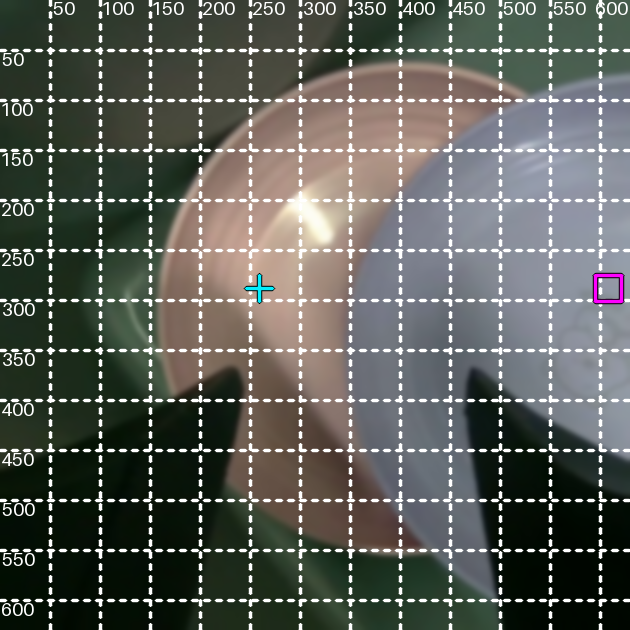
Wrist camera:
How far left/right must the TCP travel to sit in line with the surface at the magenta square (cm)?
9.9 to the right

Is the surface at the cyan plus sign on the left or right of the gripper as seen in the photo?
left

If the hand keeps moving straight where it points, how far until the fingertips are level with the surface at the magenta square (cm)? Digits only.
5.6

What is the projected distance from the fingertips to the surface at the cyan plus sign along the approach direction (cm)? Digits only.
6.2

